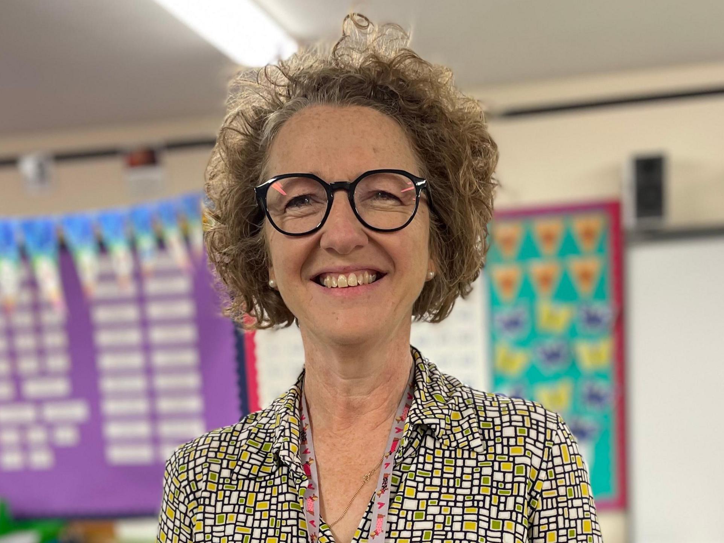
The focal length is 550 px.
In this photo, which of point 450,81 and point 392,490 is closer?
point 392,490

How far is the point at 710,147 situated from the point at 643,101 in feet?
1.00

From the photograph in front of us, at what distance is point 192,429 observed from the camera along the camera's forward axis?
8.22 feet

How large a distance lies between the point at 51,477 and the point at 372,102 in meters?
2.66

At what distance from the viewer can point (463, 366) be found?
2.28m

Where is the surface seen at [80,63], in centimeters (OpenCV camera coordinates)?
(-85, -63, 176)

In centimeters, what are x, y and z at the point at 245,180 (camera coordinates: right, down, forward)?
(-17, -13, 83)

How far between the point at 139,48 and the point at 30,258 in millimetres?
1358

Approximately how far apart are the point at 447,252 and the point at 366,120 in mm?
223

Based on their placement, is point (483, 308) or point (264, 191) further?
point (483, 308)

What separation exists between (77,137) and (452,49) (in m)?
1.75

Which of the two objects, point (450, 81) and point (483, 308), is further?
point (483, 308)

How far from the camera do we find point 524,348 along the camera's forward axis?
7.26 ft

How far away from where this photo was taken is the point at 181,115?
238cm

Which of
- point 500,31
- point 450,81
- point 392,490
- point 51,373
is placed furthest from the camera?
point 51,373

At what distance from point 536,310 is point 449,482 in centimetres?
161

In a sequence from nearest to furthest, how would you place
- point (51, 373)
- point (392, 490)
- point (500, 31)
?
1. point (392, 490)
2. point (500, 31)
3. point (51, 373)

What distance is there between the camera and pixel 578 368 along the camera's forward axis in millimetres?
2161

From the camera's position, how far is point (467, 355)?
2.26m

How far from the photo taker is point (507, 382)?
2.24 m

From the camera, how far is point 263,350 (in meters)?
2.19

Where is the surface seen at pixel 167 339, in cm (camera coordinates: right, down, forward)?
(-84, 30, 249)

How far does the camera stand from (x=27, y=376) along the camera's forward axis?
266 cm
